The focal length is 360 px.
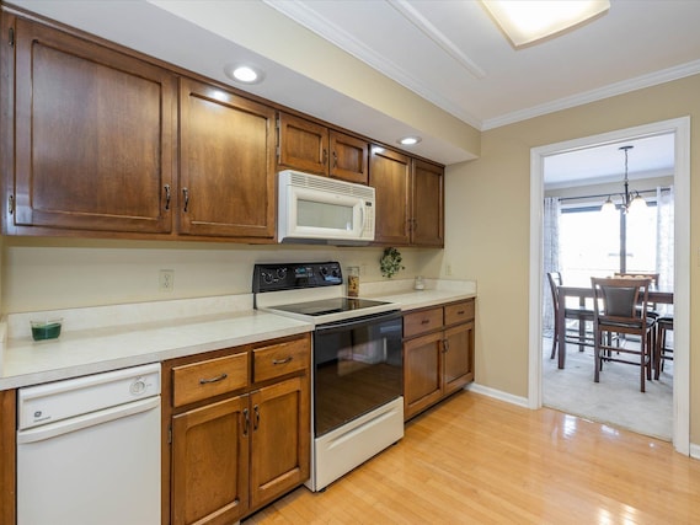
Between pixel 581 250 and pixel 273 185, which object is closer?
pixel 273 185

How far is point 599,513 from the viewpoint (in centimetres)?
178

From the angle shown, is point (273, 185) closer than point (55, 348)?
No

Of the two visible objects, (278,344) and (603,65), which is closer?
(278,344)

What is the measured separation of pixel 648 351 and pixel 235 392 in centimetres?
400

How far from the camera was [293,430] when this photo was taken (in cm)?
176

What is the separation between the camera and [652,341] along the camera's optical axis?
3597 millimetres

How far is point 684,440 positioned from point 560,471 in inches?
36.4

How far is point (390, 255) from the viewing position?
3.25 meters

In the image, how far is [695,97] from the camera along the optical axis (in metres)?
2.34

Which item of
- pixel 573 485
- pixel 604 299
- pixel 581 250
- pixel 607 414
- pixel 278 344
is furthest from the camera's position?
pixel 581 250

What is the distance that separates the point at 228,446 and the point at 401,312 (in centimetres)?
133

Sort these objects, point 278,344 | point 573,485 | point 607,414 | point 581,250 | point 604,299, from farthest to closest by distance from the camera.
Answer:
point 581,250, point 604,299, point 607,414, point 573,485, point 278,344

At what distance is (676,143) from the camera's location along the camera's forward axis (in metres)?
2.42

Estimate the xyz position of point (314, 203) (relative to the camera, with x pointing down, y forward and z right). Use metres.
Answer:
(-0.36, 2.14, -0.22)

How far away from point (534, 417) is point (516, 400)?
0.25m

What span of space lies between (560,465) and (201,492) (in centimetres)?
202

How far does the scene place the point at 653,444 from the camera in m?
2.44

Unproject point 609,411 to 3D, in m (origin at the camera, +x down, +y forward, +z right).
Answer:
(1.18, 2.93, 2.04)

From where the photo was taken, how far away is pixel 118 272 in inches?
67.2

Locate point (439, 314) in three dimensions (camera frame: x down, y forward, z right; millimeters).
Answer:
(403, 2822, 694)

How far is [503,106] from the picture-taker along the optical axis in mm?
2887

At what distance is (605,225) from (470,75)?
176 inches
